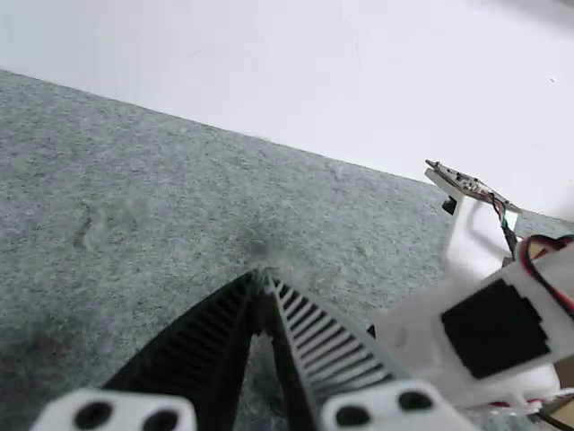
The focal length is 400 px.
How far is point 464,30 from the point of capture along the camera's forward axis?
0.397 metres

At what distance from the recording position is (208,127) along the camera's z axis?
443 millimetres

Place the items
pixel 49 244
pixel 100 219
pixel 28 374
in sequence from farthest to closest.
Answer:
pixel 100 219 > pixel 49 244 > pixel 28 374

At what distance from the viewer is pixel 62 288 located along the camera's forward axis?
0.236 metres

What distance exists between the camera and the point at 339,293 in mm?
303

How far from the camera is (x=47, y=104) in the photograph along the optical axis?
1.259 feet

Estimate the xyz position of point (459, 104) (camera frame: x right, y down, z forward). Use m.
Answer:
(0.189, -0.121, 0.442)

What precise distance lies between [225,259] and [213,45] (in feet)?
0.747

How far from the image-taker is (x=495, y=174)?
0.499m

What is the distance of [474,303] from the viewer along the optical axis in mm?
156

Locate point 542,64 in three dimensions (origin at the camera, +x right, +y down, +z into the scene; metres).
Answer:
(0.264, -0.156, 0.418)

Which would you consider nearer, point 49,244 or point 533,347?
point 533,347

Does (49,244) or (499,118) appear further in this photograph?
(499,118)

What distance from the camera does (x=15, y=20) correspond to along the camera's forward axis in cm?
38.3

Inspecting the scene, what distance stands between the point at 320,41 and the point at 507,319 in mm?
333

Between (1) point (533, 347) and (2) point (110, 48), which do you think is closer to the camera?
(1) point (533, 347)

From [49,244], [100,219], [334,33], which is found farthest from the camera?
[334,33]

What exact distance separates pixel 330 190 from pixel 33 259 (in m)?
0.268

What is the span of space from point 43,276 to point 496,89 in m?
0.449

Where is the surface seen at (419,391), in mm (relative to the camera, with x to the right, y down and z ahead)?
(25, 33, 75)

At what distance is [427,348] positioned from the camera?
16.7cm

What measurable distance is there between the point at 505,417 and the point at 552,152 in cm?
35.1

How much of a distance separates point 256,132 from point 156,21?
146 mm
